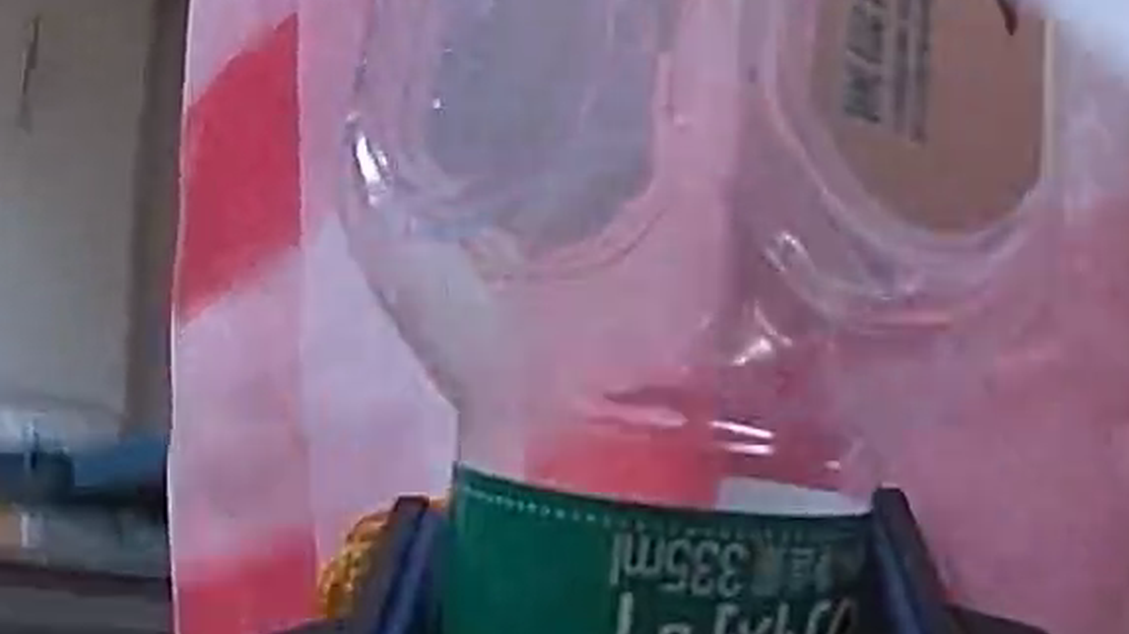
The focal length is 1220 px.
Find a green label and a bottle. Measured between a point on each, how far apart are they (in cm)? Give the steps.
Green label: pixel (601, 609), depth: about 9.9 cm
Bottle: pixel (688, 130), depth: about 10.4 cm
Difference across the image: about 4.1 cm
Depth difference = 10.4 - 9.9 = 0.5 cm
Distance = sqrt(difference across the image^2 + depth difference^2) = sqrt(4.1^2 + 0.5^2) = 4.1 cm
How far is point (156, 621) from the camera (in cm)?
53.6
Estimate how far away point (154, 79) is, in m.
1.34
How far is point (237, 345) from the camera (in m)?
0.23
